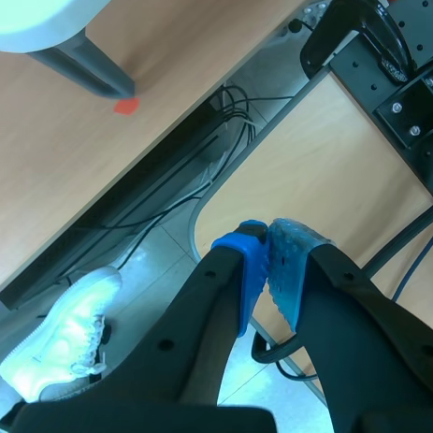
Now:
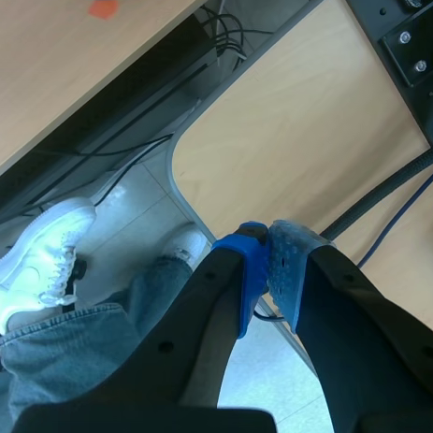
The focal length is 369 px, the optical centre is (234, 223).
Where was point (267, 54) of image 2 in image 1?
[274, 132]
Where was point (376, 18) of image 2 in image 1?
[368, 92]
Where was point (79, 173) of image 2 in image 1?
[104, 243]
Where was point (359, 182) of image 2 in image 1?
[372, 239]
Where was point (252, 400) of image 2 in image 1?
out of view
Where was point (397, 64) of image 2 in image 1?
[393, 130]
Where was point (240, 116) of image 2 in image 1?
[254, 188]
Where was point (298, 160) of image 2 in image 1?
[312, 223]
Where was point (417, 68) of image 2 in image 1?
[412, 133]
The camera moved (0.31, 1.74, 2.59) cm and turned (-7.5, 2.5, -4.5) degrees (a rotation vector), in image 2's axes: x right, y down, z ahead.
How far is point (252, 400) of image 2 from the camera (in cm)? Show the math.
Match in image 1: out of view, so can't triangulate
Depth ≈ 132.4 cm
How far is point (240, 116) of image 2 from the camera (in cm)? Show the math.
Match in image 1: (254, 188)
Lens distortion: small
Corrected for the turn = (254, 188) rotated by (7.5, -2.5, 4.5) degrees = (243, 140)
Parallax in y = 140 - 116 = 24 px
Pixels from centre = 140 - 223 = -83 px
Depth = (focal length × move down - pixels from centre × move ahead) / parallax = (369 × 1.74 - (-83) × 2.59) / 24 = (642.06 - (-214.97)) / 24 = 857.03 / 24 = 35.7 cm
